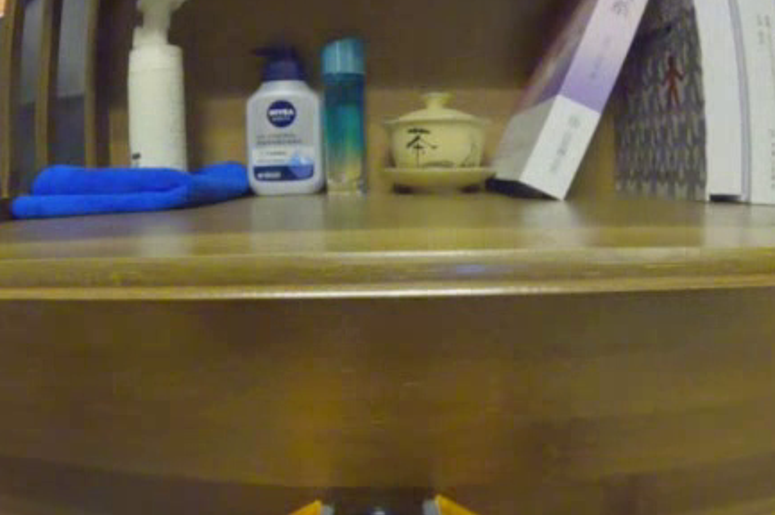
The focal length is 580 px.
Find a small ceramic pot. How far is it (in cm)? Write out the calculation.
Pixel: (437, 135)
Edge pixels: (387, 129), (487, 129)
Size in the image = 487 − 387 = 100 px
Actual size ≈ 7.2 cm
Distance from the camera = focal length × actual size / size in the image = 580 × 7.2 / 100 = 41.8 cm
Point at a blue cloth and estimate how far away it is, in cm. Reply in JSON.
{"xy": [72, 188], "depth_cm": 34.2}
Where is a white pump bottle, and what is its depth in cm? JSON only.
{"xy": [160, 95], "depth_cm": 39.9}
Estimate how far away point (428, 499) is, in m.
0.140
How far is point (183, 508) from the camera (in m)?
0.146
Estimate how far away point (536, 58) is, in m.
0.444
